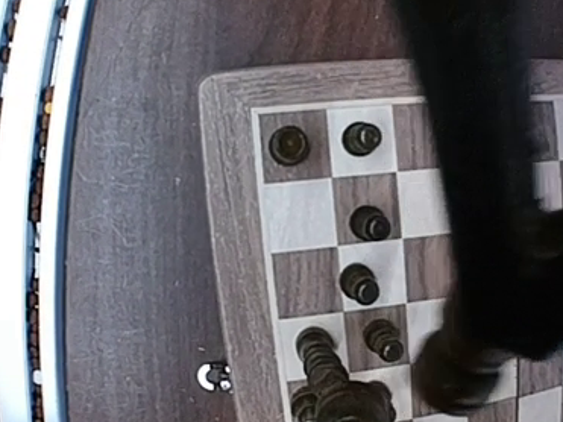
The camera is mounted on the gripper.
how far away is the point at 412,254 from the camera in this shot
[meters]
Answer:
0.230
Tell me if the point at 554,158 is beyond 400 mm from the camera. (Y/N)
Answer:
N
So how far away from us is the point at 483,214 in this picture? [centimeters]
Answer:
6.0
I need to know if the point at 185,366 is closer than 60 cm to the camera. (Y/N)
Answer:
Y
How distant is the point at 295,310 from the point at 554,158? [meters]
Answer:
0.147
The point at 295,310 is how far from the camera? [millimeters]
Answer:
230
